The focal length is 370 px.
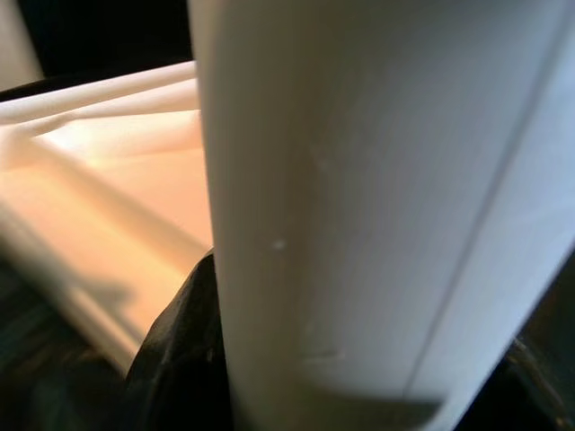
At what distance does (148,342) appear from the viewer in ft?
0.20

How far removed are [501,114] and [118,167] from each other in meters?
0.29

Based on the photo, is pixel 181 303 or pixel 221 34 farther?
pixel 181 303

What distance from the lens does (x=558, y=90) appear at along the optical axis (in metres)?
0.04

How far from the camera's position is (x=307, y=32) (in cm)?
4.0

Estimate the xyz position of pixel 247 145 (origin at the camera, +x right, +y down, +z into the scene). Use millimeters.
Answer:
(-5, -9, 48)

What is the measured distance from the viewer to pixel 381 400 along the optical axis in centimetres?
5.5

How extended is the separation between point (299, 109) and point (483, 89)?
0.02m

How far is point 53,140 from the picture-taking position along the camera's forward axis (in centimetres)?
26.4

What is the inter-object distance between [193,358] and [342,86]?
4.5 centimetres

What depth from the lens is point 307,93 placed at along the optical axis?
0.04 meters

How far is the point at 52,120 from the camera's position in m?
0.28

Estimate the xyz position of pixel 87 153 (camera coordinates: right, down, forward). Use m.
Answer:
(-0.156, -0.044, 0.279)

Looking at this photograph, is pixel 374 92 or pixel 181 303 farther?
pixel 181 303

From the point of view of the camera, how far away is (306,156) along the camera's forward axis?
46 mm

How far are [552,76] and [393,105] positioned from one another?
2.0 cm

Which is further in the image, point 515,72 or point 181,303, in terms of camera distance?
point 181,303

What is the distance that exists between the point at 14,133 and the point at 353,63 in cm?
30.1

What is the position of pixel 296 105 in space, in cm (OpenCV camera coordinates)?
(0.1, -1.3, 4.4)

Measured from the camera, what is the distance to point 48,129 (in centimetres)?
27.2

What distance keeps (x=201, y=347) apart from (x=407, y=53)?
0.05 metres
